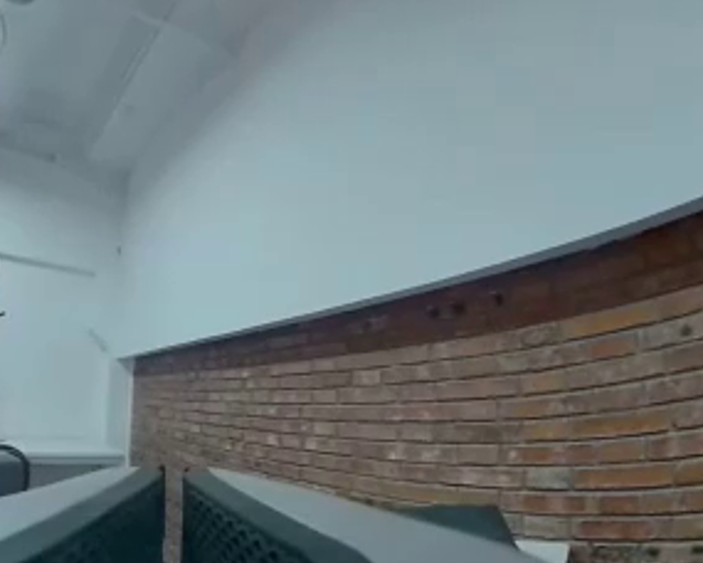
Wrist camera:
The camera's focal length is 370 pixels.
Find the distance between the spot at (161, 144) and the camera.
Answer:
248.4 cm.
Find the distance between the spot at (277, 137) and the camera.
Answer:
162.9 cm.
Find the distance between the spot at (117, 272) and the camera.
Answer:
266.1 cm.
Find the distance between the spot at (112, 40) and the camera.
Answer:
180.8 cm.
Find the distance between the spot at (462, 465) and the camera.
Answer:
107.6 cm.
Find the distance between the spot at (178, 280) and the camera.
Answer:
197.3 cm.
